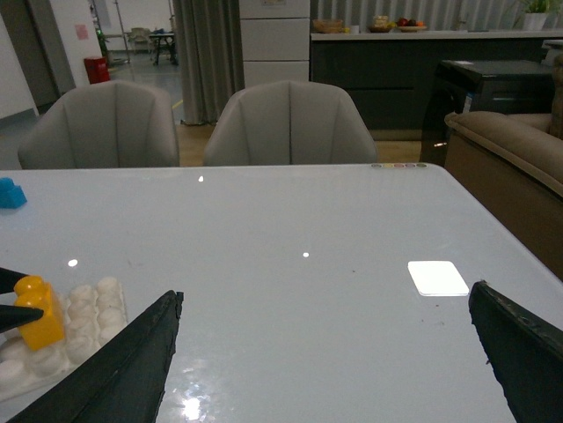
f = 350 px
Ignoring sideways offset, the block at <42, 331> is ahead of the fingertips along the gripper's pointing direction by 17.6 cm.
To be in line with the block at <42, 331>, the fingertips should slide 25.8 cm to the left.
